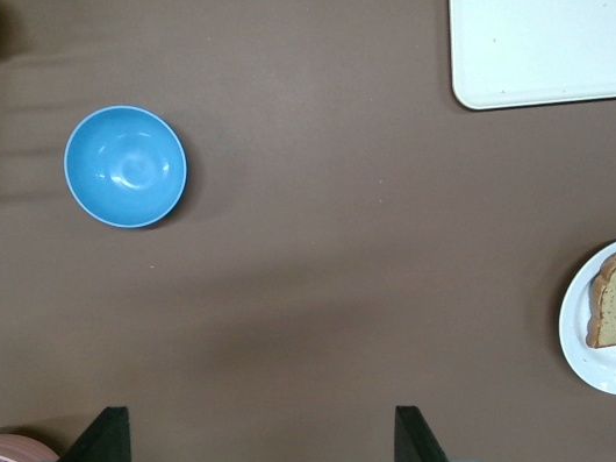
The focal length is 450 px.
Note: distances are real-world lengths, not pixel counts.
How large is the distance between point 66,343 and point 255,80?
16.22 inches

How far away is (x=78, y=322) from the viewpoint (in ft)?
1.85

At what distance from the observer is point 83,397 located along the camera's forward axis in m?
0.58

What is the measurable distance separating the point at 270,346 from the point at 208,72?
35.2 cm

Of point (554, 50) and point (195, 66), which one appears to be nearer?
point (195, 66)

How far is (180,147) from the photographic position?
502 millimetres

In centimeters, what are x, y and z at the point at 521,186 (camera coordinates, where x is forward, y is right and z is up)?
(59.3, 27.6, 5.7)

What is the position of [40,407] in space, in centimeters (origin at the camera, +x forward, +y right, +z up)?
(57.5, -35.7, -23.5)

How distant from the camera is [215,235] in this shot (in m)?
0.57

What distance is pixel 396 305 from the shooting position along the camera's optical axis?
59.9cm

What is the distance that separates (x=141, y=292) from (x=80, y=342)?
105 mm

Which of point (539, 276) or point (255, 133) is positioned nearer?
point (255, 133)

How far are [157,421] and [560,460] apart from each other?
0.58 metres

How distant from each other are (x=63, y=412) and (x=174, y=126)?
1.332 feet

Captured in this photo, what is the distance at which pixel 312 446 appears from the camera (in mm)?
615

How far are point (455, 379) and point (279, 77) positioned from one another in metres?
0.46

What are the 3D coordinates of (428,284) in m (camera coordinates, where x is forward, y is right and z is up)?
(0.600, 0.159, -0.071)

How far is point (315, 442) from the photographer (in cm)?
61.5

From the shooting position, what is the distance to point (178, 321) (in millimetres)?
576

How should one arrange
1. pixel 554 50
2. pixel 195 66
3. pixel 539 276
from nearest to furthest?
pixel 195 66, pixel 554 50, pixel 539 276

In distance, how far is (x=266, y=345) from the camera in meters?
0.59

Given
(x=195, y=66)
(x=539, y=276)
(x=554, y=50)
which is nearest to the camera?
(x=195, y=66)

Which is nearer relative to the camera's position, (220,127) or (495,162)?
(220,127)
